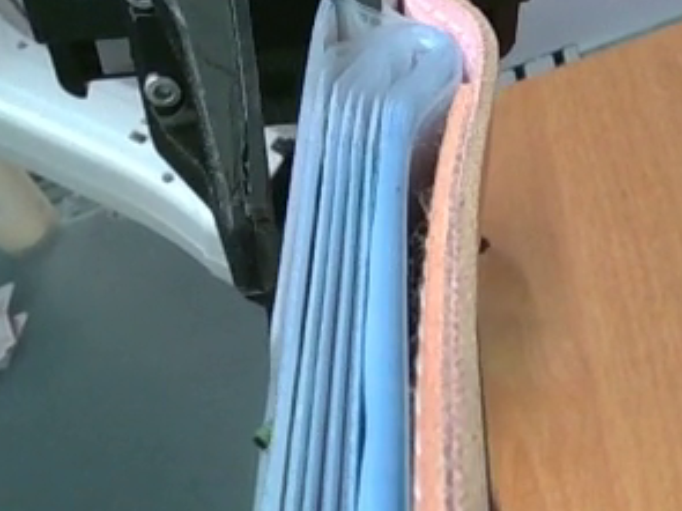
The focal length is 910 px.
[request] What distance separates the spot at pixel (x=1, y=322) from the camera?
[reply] 723 millimetres
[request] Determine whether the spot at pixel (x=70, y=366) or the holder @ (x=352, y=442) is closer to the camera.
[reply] the holder @ (x=352, y=442)
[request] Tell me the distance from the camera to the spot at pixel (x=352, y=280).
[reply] 74 millimetres
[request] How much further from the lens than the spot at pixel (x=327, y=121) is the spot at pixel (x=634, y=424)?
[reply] 339 millimetres
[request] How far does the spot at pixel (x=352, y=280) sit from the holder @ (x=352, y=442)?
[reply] 15 millimetres
